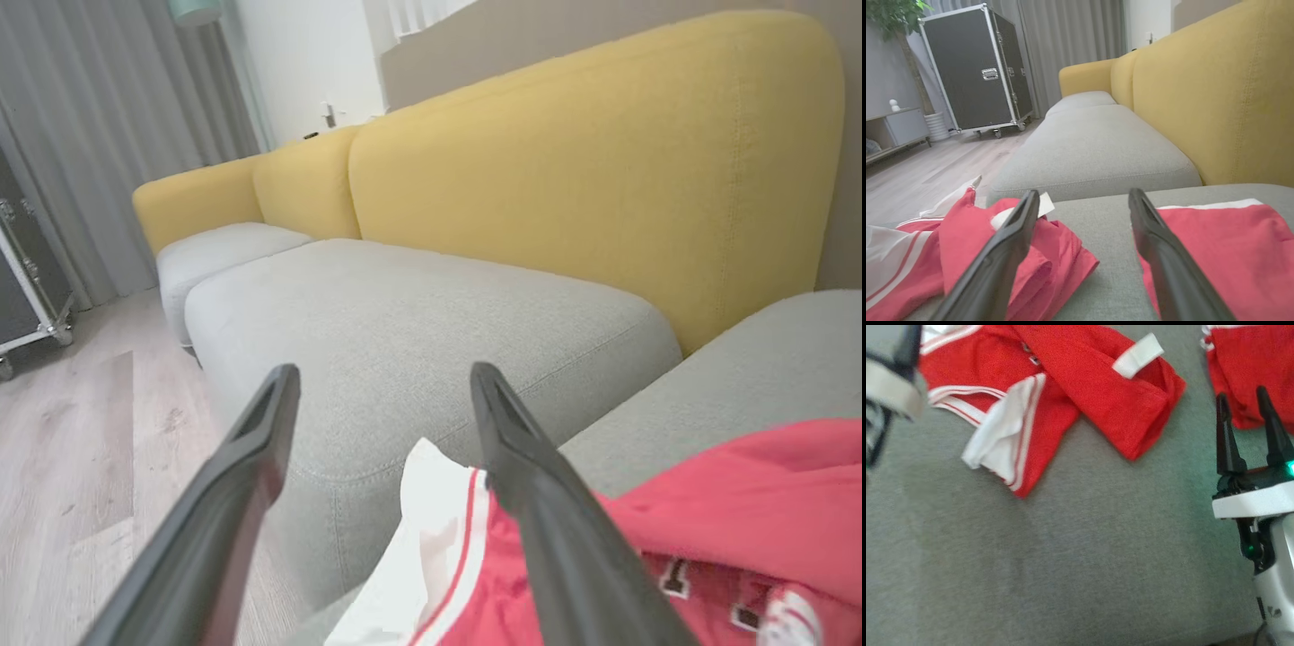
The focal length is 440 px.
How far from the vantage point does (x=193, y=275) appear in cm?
133.9

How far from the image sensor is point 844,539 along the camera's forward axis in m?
0.181

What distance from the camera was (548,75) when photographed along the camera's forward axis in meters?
0.771

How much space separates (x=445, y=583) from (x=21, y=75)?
349.8 cm

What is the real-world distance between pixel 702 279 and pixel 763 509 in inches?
20.19

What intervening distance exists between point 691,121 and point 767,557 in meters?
0.567

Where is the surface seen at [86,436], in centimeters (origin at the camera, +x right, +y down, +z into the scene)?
(-101.3, 33.4, 116.3)

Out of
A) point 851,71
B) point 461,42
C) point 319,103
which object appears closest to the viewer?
point 851,71

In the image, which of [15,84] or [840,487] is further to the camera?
[15,84]

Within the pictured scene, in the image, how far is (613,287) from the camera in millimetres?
740

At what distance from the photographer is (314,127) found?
2220 mm

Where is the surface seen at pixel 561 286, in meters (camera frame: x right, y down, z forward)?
(0.196, -0.054, 0.691)

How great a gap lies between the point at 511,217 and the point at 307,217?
3.728ft

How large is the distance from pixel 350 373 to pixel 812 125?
68.1cm

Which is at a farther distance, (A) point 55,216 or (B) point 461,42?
(A) point 55,216

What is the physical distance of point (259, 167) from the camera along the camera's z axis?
2.174 m

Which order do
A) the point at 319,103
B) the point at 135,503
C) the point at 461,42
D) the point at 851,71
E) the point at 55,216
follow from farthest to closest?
the point at 55,216 > the point at 319,103 > the point at 461,42 > the point at 135,503 > the point at 851,71

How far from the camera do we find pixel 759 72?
0.552 meters

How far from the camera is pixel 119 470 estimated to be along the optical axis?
99.4cm

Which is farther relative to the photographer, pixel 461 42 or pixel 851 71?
pixel 461 42

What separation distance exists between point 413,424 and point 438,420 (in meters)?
0.025

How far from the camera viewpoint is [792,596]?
6.68 inches

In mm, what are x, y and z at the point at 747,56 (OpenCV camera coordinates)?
(372, -314, 552)
